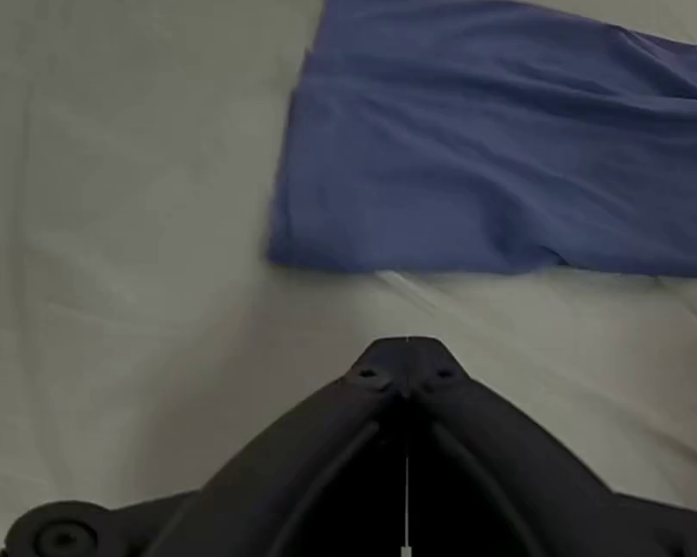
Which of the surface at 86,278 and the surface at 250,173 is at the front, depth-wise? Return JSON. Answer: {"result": "surface at 86,278"}
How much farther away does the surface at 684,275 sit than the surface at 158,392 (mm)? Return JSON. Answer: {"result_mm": 51}
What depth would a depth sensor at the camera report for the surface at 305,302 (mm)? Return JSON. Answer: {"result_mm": 221}
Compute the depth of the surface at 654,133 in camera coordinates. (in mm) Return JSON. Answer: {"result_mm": 299}
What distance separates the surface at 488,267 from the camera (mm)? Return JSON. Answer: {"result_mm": 238}
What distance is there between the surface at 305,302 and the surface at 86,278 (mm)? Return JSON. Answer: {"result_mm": 103}
